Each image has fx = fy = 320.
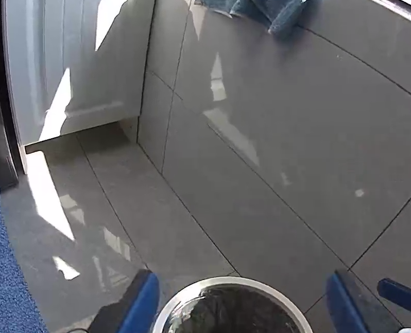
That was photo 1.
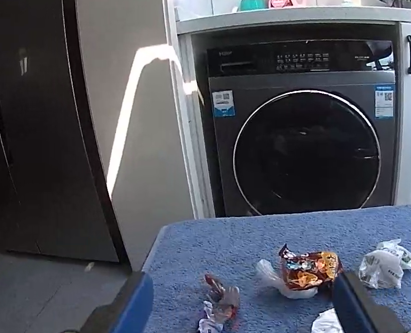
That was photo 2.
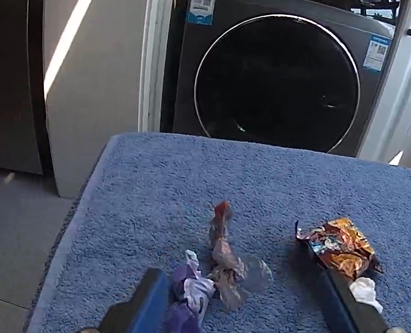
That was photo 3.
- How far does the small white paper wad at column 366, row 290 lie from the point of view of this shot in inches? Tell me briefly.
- Somewhere near 9.9in.
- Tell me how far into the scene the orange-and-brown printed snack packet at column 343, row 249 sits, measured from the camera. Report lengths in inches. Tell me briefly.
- Roughly 11.7in.
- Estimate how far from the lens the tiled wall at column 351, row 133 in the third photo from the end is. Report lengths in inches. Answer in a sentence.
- It's 16.6in away.
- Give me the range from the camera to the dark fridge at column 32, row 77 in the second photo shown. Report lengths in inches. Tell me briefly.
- Approximately 43.3in.
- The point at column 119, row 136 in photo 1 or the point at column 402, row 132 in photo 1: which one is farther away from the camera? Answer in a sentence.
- That would be the point at column 119, row 136 in photo 1.
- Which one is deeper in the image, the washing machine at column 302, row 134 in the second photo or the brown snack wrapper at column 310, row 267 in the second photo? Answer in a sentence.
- It's the washing machine.
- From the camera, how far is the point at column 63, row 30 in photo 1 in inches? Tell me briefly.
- Estimated at 27.1in.
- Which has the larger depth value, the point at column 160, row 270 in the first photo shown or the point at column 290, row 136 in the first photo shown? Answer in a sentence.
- It would be the point at column 160, row 270 in the first photo shown.
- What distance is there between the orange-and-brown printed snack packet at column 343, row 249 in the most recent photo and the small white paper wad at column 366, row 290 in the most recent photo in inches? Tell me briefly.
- approx 2.2in
